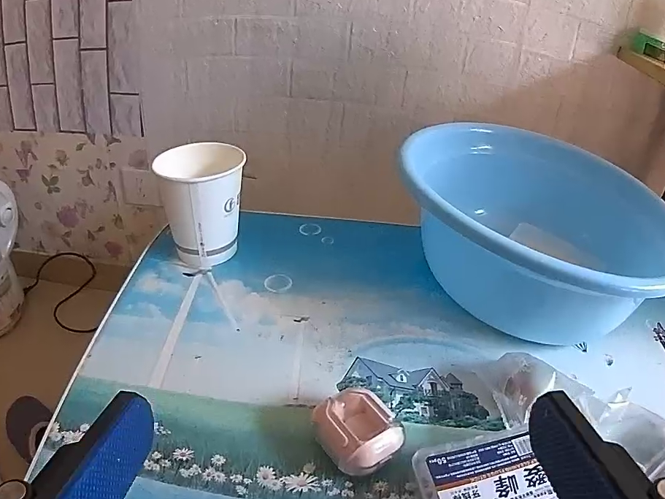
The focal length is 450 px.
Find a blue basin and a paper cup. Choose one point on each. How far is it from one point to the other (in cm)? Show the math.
Blue basin: pixel (543, 239), depth ≈ 41.7 cm
Paper cup: pixel (214, 215), depth ≈ 33.1 cm
Difference across the image ≈ 29.8 cm
Depth difference = 41.7 − 33.1 = 8.6 cm
Total distance = √(difference across the image² + depth difference²) = √(29.8² + 8.6²) = 31.0 cm
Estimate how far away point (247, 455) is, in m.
0.229
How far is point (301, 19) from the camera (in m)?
0.677
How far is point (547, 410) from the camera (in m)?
0.094
